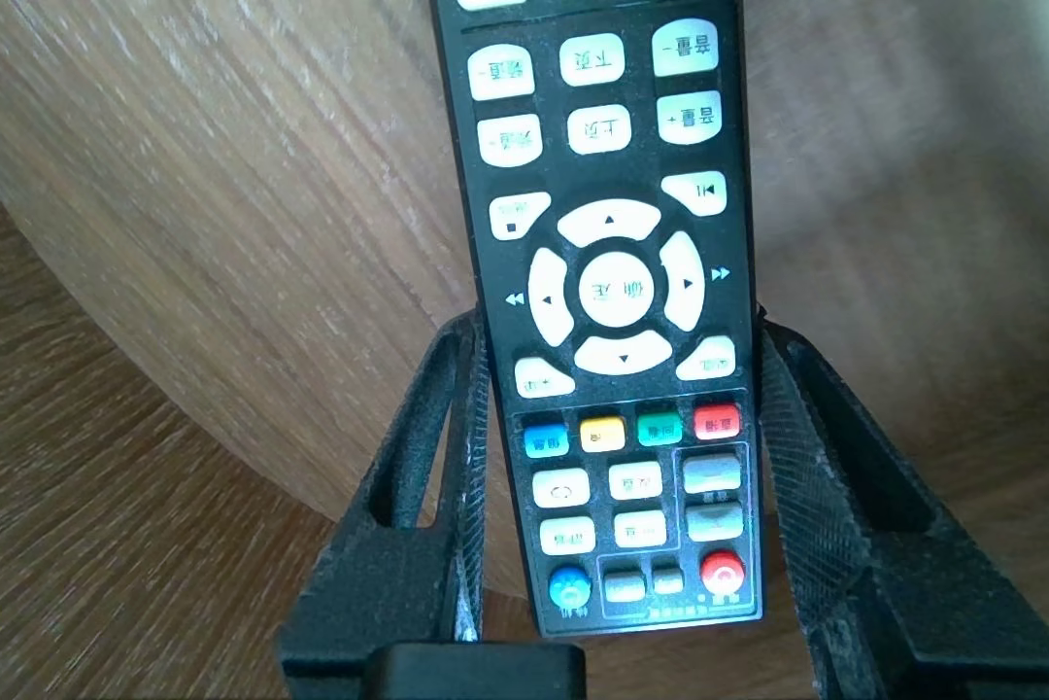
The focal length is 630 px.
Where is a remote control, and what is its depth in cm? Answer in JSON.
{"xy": [593, 86], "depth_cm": 10.1}
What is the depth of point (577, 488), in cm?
12.0
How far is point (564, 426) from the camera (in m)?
0.117
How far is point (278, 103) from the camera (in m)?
0.138
